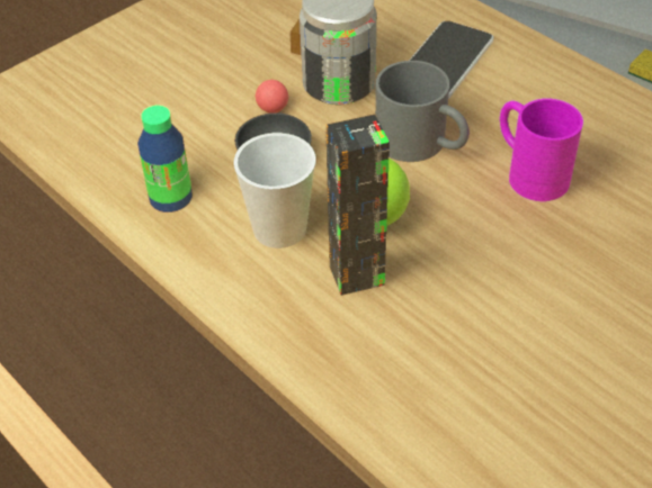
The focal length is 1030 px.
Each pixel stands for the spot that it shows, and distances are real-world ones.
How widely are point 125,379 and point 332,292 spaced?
3.839 feet

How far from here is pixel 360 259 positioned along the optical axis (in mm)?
1005

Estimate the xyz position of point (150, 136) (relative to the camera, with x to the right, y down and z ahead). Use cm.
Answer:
(-18.1, -11.1, 105.4)

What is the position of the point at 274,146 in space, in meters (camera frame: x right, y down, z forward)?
(-0.054, -0.101, 1.063)

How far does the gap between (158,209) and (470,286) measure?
13.70 inches

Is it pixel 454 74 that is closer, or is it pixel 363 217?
pixel 363 217

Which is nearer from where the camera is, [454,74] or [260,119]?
[260,119]

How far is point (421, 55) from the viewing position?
50.69 inches

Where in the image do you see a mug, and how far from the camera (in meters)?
(539, 155), 1.076 meters

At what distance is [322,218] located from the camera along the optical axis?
3.647 ft

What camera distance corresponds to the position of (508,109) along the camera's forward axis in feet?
3.696

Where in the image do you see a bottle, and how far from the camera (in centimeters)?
[163, 161], 106.7 centimeters

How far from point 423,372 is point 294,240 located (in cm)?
20.7

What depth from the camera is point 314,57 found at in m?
1.192

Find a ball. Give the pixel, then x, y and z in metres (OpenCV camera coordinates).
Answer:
(271,96), at (-0.063, -0.173, 1.202)

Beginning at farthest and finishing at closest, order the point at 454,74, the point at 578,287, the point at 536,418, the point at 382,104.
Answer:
the point at 454,74, the point at 382,104, the point at 578,287, the point at 536,418

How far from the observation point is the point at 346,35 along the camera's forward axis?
1160 millimetres

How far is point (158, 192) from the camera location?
3.613 ft

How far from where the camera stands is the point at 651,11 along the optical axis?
2172 mm

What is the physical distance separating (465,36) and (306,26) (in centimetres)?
24.3

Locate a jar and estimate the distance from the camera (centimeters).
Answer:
(338, 42), 116.4 centimeters
